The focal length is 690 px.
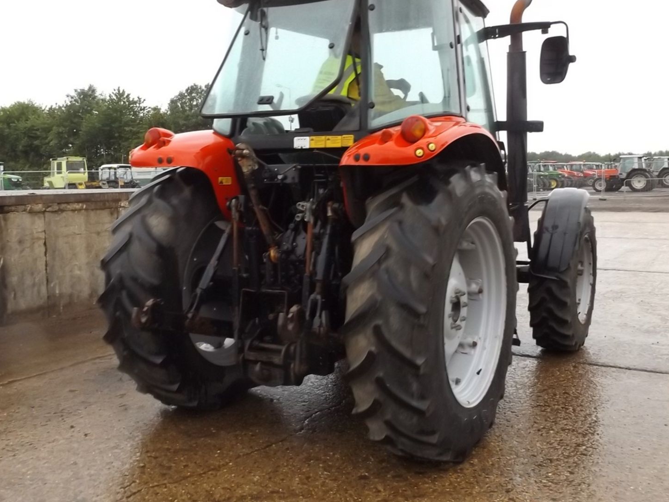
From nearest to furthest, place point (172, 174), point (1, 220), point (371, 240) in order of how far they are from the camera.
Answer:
point (371, 240), point (172, 174), point (1, 220)

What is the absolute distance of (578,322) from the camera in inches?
199

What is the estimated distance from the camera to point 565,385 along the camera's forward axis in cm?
439

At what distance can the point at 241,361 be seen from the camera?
3374 millimetres

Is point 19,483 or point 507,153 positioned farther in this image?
point 507,153

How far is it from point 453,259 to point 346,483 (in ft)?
3.60

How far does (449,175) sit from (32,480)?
2354 millimetres

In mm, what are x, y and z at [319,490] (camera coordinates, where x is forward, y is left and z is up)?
(2978, 64, -1025)

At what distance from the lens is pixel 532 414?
3.88 metres

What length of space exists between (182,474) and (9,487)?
0.76 m

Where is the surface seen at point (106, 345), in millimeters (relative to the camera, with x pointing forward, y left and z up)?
(5737, 1916, -789)

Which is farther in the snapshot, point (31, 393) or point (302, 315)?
point (31, 393)

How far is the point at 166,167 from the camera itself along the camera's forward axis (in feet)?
11.6

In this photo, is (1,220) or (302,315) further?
(1,220)

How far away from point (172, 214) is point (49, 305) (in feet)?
12.3

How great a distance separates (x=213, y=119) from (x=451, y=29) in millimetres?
1394

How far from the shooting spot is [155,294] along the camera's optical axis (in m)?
3.54

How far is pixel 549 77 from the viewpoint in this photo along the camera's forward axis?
458 centimetres

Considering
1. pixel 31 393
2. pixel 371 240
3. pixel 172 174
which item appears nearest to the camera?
pixel 371 240

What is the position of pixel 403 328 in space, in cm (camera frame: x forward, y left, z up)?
(285, -28, -32)

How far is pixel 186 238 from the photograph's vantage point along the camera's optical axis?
3.65 meters

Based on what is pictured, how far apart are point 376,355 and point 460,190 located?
83 cm

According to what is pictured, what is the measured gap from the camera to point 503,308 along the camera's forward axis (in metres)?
3.67
